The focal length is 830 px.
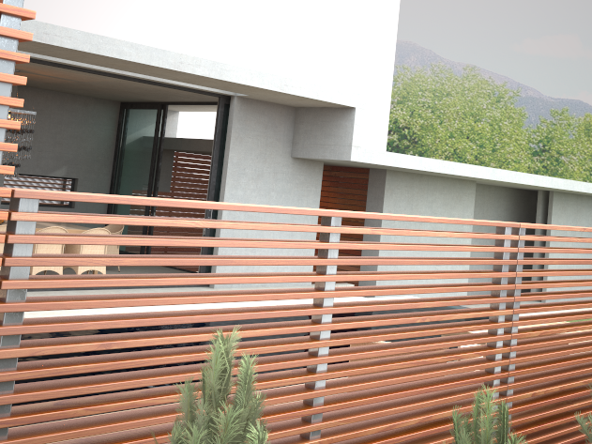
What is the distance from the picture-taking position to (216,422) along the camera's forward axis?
3086 mm

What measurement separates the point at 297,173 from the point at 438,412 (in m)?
10.3

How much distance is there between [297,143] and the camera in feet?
49.6

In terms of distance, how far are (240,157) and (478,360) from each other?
9.23 m

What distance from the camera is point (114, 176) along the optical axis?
59.7ft

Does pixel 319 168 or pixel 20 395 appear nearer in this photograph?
pixel 20 395

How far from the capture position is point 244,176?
47.7 feet

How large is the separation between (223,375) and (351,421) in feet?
5.98

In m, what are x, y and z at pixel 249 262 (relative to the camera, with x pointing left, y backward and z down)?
(0.22, -4.09, 0.19)

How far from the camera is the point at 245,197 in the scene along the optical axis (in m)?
14.6

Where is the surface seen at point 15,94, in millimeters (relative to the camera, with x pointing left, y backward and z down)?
(5229, -15813, -2403)

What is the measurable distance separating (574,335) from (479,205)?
15871 mm

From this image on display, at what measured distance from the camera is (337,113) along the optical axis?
1442cm

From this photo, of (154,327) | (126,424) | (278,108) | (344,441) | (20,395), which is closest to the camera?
(20,395)

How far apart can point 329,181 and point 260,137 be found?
14.2 ft

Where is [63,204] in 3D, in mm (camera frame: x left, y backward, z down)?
(4798, -17765, -406)

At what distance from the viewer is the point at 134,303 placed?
367 cm

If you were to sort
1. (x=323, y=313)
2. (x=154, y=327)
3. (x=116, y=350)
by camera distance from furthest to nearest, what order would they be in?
(x=154, y=327) > (x=116, y=350) > (x=323, y=313)

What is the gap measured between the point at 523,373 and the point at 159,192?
14614 millimetres

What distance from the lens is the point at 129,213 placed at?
58.2 feet

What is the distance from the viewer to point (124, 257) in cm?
365

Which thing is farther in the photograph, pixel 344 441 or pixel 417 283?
pixel 417 283

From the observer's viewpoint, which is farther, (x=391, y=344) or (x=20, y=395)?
(x=391, y=344)
